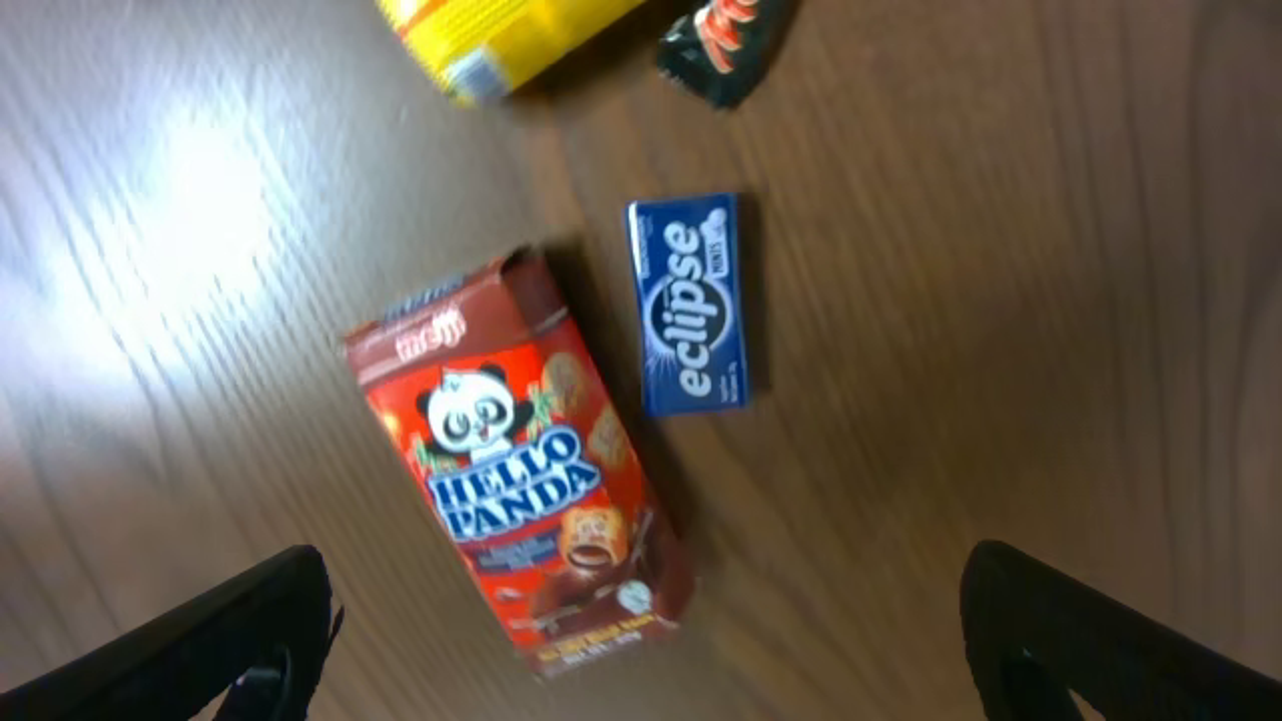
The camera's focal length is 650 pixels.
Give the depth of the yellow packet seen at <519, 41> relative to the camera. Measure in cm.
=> 18.4 cm.
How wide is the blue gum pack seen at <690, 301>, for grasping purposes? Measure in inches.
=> 1.4 in.
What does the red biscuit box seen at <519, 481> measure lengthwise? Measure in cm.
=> 14.3 cm.
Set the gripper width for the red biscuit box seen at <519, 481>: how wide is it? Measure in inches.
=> 2.8 in.
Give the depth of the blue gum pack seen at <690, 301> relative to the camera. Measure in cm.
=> 22.7 cm.
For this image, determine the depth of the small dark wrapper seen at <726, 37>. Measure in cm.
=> 21.2 cm.
